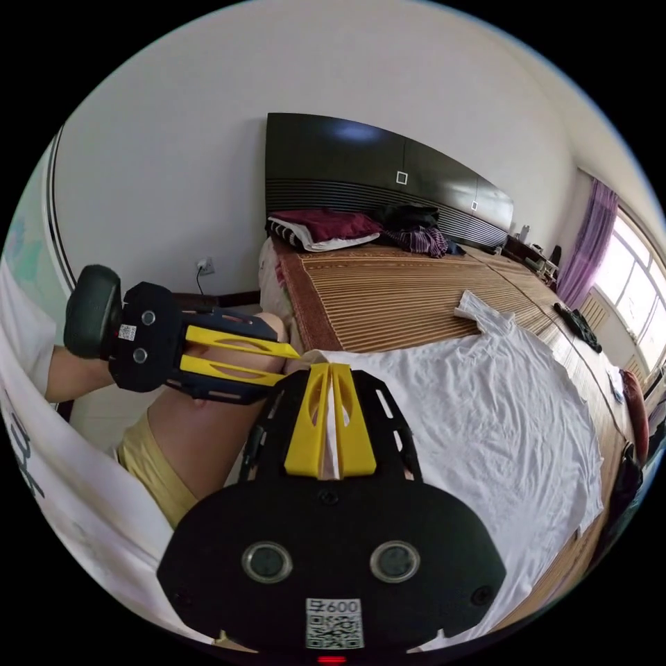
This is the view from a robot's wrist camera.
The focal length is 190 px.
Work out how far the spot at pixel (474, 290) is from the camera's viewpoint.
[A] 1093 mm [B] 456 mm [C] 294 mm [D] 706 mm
[D] 706 mm
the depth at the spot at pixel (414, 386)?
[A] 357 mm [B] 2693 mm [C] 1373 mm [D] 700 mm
[A] 357 mm
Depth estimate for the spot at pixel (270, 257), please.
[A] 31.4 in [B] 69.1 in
[A] 31.4 in
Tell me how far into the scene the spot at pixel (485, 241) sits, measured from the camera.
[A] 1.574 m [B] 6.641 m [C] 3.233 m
[A] 1.574 m
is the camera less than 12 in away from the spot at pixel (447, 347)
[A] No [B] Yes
[A] No
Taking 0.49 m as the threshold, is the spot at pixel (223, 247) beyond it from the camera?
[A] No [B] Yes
[B] Yes
